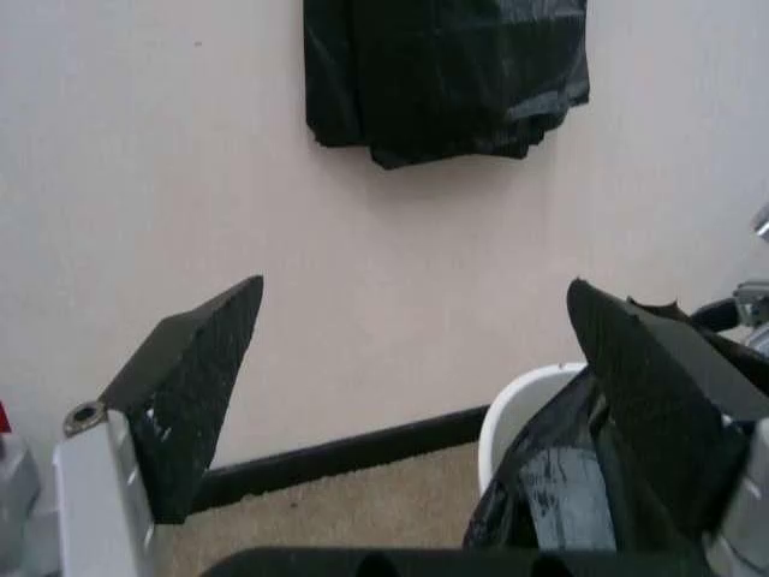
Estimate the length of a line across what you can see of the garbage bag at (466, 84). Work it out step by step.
Actual size ≈ 35.9 cm
Opposite edges: (305, 84), (589, 84)
Apparent size = 589 − 305 = 284 px
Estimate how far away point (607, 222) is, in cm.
65.4
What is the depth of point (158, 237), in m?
0.468
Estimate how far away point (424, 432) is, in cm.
67.7
